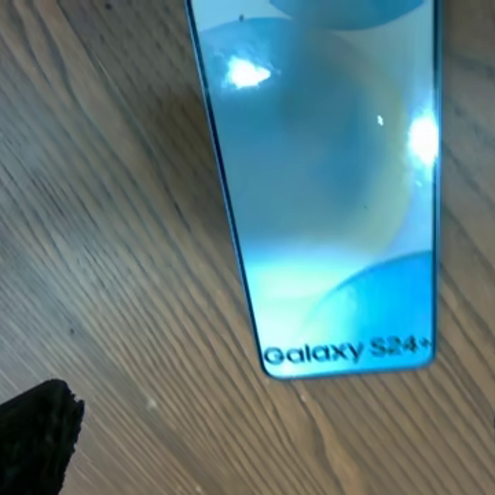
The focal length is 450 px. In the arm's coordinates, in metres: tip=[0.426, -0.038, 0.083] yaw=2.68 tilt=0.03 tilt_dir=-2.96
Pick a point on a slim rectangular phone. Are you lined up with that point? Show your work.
Slim rectangular phone: at (318, 69)
Going straight down, the gripper lands at: (287, 247)
Gap right in the image ≈ 0.009 m
Gap up in the image ≈ 0.063 m
Image right, in the arm's axes = (cos(yaw), sin(yaw)) = (cos(2.68), sin(2.68)) = (-0.895, 0.445)
Image up, in the arm's axes = (-sin(yaw), cos(yaw)) = (-0.445, -0.895)
Move = gap right * image right + gap up * image up = 0.009 * (-0.895, 0.445) + 0.063 * (-0.445, -0.895) = (-0.036, -0.052) m
New position = tip + move = (0.426, -0.038) + (-0.036, -0.052) = (0.390, -0.090) m
Distance to move = sqrt((-0.036)^2 + (-0.052)^2) = 0.063 m
Lined up (within 0.02 m)? 0.063 >= 0.02, so no
